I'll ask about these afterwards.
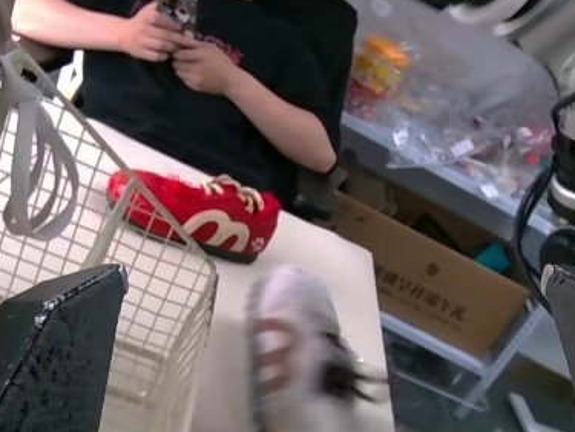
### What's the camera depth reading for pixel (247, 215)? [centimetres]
58.8

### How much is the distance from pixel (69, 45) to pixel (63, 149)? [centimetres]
96.0

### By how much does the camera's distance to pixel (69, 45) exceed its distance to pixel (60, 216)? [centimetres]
86.6

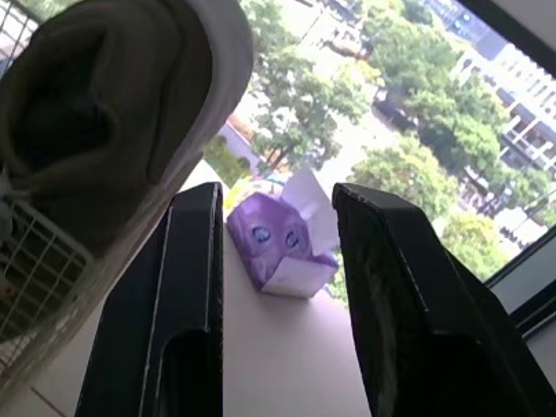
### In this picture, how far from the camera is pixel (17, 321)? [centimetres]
26.4

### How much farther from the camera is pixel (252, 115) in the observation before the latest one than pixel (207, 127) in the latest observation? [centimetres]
89.2

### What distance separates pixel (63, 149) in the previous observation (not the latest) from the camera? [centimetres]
25.9

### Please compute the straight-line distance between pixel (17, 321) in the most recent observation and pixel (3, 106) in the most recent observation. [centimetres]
11.0

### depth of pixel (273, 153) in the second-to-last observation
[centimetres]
120.8

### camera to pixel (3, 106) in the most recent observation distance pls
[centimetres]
22.2

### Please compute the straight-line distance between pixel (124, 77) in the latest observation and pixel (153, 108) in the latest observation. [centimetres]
2.2

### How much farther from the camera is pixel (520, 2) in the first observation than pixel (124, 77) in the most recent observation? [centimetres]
13.6

